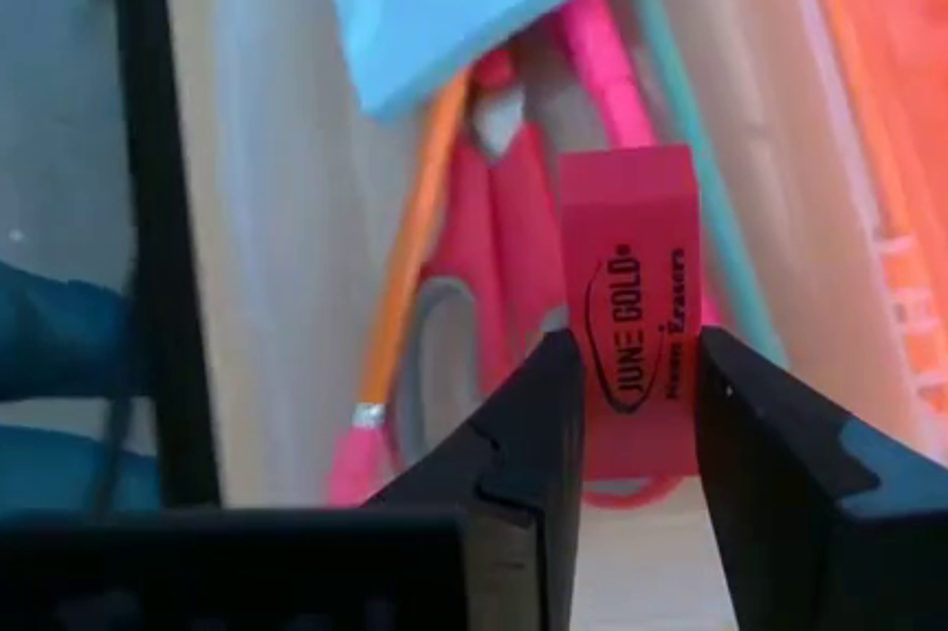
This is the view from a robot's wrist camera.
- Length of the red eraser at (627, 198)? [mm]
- 47 mm.
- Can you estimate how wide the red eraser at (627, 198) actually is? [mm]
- 17 mm.
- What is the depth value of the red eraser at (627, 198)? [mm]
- 92 mm.
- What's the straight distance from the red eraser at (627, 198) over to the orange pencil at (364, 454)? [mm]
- 104 mm.
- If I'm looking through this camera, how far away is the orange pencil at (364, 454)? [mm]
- 162 mm.
